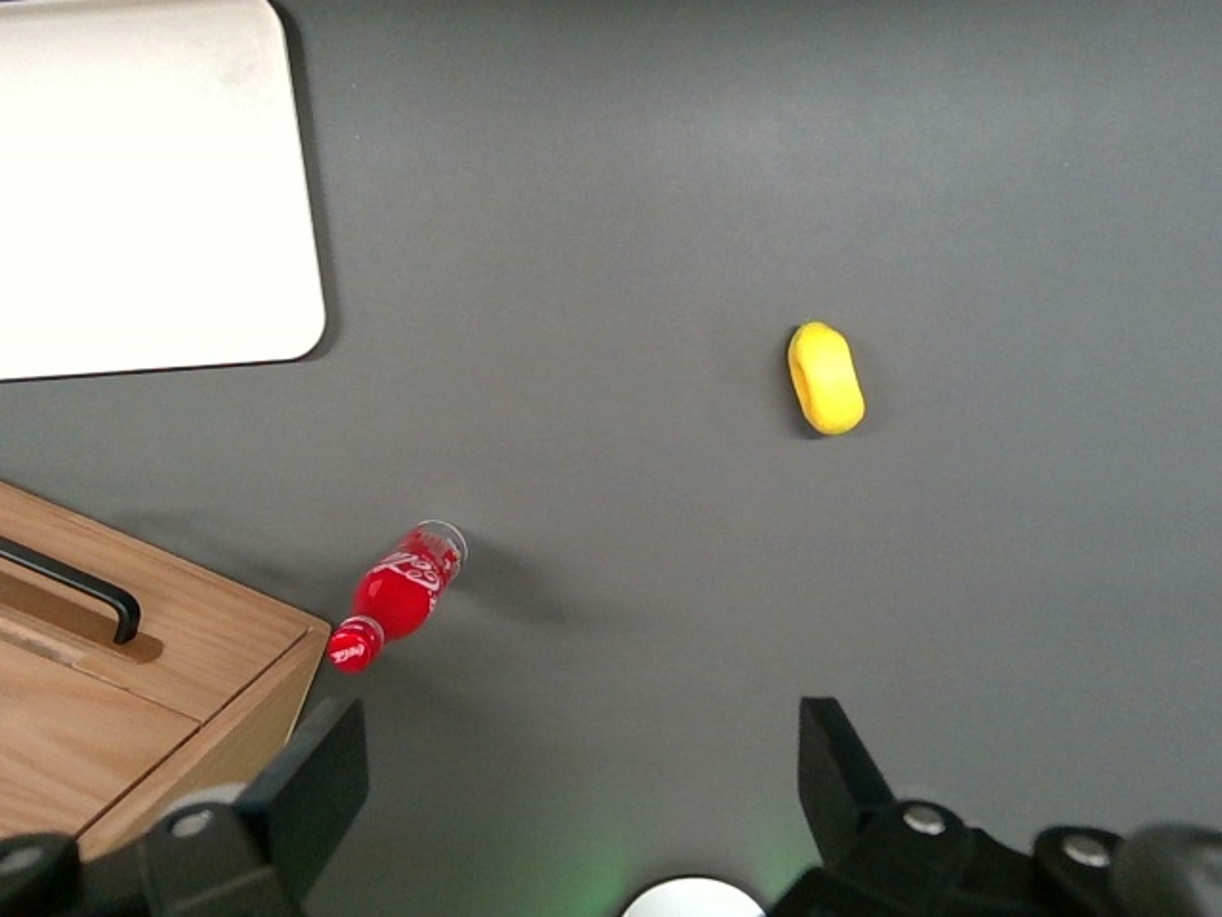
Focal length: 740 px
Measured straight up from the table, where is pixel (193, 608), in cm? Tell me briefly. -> Pixel (193, 608) is 5.8 centimetres above the table.
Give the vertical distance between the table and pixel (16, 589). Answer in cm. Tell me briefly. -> Relative to the table, the height of pixel (16, 589) is 11.2 centimetres.
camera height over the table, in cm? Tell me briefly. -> The lens's height over the table is 58.6 centimetres.
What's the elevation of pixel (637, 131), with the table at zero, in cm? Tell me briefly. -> Measured up from the table, pixel (637, 131) is at 0.0 centimetres.
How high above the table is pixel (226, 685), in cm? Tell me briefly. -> Pixel (226, 685) is 12.5 centimetres above the table.
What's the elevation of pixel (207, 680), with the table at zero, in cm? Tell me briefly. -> Relative to the table, the height of pixel (207, 680) is 12.6 centimetres.
